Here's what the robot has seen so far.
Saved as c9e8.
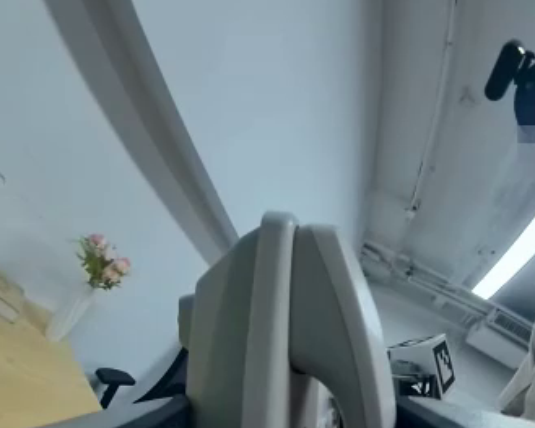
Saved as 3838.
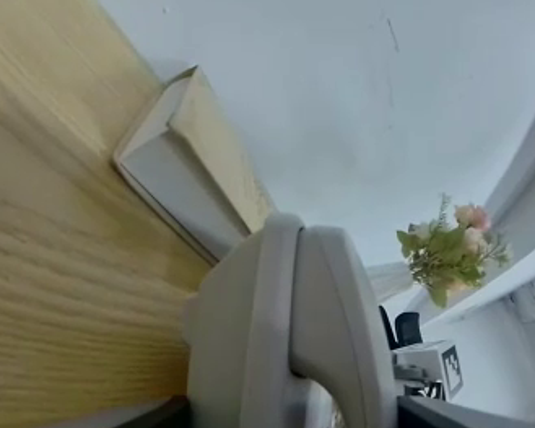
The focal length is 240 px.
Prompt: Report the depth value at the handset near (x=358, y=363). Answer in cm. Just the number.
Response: 5.2

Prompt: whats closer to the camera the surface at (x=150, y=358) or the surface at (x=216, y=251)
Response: surface at (x=150, y=358)

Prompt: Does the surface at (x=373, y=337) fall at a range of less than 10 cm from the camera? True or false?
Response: True

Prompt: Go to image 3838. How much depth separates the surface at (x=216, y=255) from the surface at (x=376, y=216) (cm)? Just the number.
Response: 32.7

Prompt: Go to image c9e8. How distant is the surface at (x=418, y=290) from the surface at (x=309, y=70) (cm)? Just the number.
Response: 299.8

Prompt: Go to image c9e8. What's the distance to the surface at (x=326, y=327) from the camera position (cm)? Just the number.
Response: 7.9

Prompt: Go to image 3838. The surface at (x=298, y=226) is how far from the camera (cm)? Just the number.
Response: 8.5

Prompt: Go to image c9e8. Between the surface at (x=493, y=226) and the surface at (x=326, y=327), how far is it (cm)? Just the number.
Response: 269.6

